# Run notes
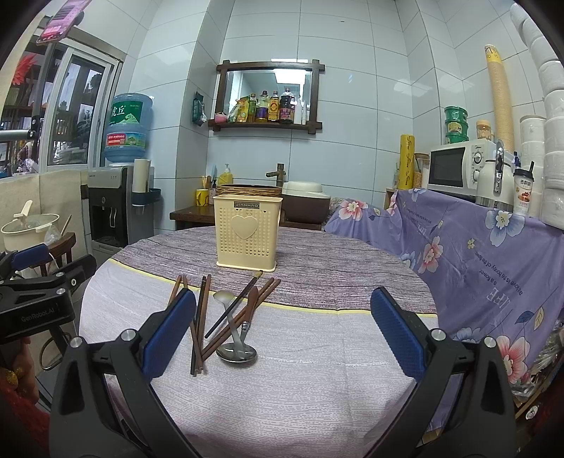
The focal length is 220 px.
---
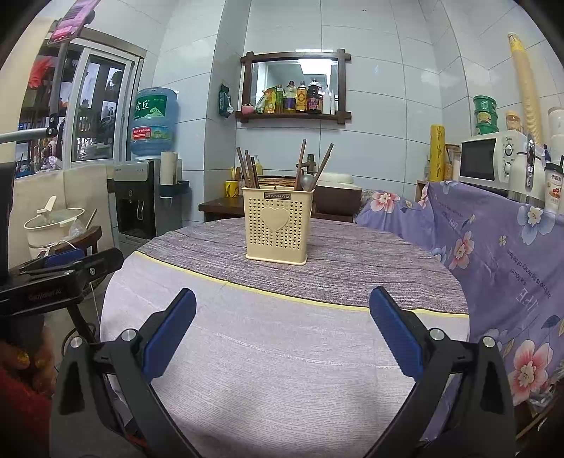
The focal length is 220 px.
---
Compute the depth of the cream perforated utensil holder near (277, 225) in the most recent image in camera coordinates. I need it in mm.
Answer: Approximately 432 mm.
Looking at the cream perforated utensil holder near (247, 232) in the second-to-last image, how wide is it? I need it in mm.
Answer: About 132 mm.
